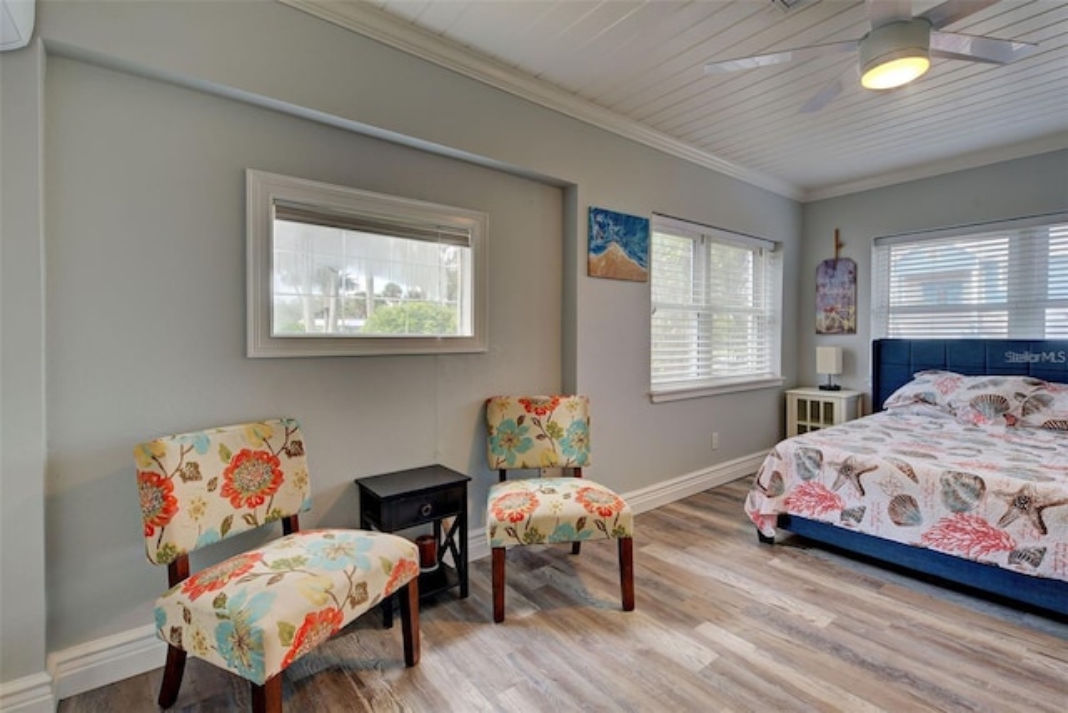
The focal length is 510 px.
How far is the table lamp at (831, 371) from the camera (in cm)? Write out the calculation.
Edge pixels: (829, 346), (829, 391)
Real size ≈ 38.3 cm
Size in the image = 391 − 346 = 45 px
Depth = focal length × real size ÷ size in the image = 510 × 38.3 ÷ 45 = 434.1 cm
